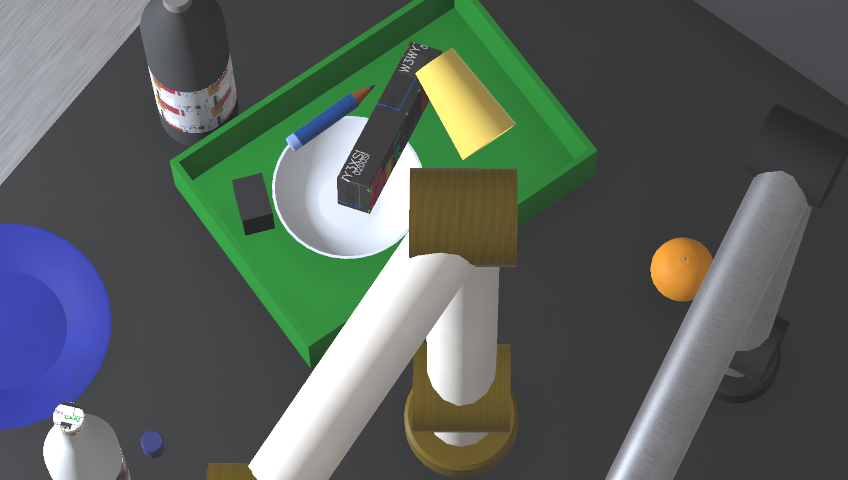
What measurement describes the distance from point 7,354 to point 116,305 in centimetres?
12.8

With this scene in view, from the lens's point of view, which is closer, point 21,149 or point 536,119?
point 536,119

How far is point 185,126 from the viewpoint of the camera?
346.4 centimetres

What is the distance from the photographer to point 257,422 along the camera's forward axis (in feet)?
11.182

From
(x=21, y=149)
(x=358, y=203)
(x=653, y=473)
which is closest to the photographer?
(x=653, y=473)

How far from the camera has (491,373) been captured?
10.557ft

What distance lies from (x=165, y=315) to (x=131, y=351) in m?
0.054

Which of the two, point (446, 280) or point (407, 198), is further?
point (407, 198)

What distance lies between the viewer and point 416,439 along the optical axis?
336.4 centimetres

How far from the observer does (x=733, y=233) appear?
2910mm

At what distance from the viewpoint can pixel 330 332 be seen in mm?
3365

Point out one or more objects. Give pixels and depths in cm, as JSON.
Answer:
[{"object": "bowl", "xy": [318, 197], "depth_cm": 348.8}, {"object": "box", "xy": [385, 132], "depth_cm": 340.6}]

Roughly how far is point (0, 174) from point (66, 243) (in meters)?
0.786

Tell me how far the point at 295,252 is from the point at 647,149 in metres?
0.404

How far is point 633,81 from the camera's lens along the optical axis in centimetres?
354.0

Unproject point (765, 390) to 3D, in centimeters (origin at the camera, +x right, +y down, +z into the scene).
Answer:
(36.4, 16.0, 340.2)

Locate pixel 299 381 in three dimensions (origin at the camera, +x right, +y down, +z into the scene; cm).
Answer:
(-13.4, 15.2, 342.4)

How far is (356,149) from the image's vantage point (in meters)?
3.392
